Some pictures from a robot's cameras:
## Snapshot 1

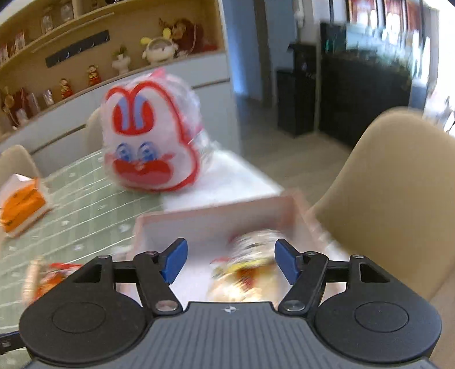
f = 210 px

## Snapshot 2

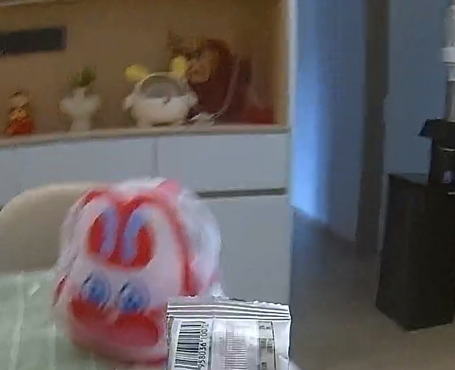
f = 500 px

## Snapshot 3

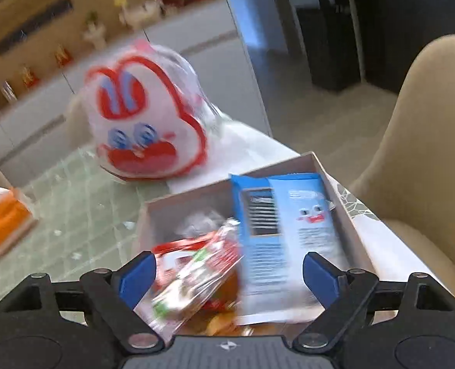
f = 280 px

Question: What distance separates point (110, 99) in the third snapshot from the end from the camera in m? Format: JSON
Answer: {"answer_m": 0.309}

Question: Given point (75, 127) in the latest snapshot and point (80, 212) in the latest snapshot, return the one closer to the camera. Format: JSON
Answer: {"answer": "point (80, 212) in the latest snapshot"}

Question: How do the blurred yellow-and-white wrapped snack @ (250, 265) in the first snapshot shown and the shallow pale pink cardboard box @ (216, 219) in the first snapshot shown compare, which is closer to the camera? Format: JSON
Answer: {"answer": "blurred yellow-and-white wrapped snack"}

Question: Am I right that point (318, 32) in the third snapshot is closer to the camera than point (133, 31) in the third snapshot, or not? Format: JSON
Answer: {"answer": false}

